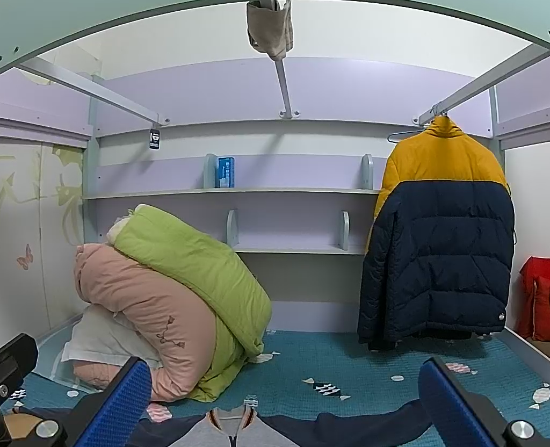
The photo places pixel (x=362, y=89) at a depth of 51.6in.
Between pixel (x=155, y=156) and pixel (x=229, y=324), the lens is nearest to pixel (x=229, y=324).
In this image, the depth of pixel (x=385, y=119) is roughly 51.3in.
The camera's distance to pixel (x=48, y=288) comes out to 42.7in.
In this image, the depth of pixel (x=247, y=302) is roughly 41.0in.
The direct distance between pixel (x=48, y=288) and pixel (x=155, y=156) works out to 29.0in.
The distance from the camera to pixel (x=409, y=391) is 33.8in.
